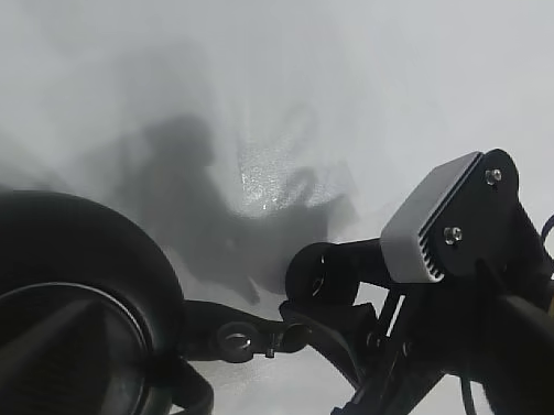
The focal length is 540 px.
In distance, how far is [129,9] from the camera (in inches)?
11.96

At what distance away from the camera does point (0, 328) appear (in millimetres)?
200

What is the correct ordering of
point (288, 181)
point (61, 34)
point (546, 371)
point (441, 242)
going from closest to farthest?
1. point (546, 371)
2. point (441, 242)
3. point (61, 34)
4. point (288, 181)

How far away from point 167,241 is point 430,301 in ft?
0.515

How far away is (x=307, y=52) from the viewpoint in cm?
36.5

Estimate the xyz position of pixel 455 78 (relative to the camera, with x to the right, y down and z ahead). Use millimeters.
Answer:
(145, -105, 437)

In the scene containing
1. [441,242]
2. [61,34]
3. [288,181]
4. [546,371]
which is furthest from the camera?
[288,181]

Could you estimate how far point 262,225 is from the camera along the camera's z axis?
35.1 centimetres

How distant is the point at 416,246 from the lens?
21.6cm

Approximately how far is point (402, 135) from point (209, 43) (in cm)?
16.5

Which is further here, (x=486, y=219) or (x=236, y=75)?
(x=236, y=75)

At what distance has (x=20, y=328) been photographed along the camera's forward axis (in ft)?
0.664

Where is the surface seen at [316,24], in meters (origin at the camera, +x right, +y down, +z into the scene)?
(0.027, -0.125, 0.368)

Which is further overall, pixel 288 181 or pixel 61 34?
pixel 288 181

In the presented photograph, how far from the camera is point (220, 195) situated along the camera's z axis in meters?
0.335

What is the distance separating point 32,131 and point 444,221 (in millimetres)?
206

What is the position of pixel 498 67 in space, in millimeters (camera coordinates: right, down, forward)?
(190, -120, 461)

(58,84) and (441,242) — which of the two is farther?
(58,84)

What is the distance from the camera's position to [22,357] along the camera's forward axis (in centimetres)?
9.2

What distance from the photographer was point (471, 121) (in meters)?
0.447

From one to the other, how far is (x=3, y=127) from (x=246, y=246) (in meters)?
0.150

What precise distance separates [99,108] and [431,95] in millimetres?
254

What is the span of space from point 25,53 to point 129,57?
52mm
